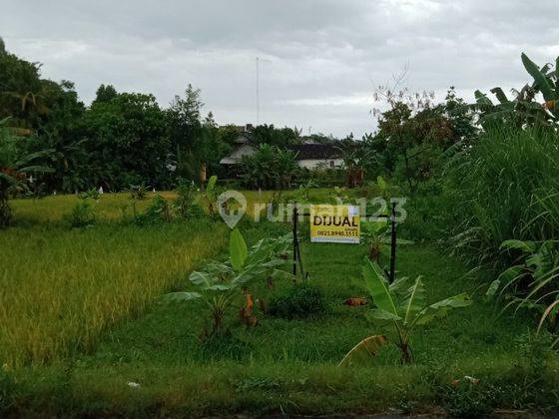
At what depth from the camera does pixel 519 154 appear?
7.28 meters

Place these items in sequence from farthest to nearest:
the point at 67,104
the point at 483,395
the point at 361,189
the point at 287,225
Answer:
the point at 67,104, the point at 361,189, the point at 287,225, the point at 483,395

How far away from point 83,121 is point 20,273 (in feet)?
103

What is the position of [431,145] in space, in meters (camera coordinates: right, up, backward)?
(4.24, 1.79, -17.35)

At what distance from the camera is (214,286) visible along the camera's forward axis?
5.34 metres

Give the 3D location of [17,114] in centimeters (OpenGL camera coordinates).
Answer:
(-1366, 498, -3361)

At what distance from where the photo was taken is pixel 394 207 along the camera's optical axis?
6.89m

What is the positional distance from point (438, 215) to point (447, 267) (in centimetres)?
268

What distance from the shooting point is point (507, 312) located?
598cm

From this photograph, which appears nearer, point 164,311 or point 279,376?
point 279,376

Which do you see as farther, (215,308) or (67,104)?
(67,104)

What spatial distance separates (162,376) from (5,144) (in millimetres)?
10733

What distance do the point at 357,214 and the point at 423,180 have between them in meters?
10.9

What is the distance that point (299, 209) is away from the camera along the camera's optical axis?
1098 cm

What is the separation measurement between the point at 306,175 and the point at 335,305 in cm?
2520

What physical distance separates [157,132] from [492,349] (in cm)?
3359

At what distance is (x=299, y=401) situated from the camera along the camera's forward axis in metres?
3.42

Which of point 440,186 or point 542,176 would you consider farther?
point 440,186

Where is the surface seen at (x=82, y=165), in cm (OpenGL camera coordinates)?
(-1030, 232, -3350)

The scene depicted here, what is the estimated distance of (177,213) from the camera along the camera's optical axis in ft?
46.0

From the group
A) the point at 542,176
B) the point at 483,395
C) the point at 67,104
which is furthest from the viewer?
the point at 67,104

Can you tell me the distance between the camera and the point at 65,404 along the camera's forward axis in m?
3.40

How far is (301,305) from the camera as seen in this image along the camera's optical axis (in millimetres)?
6055
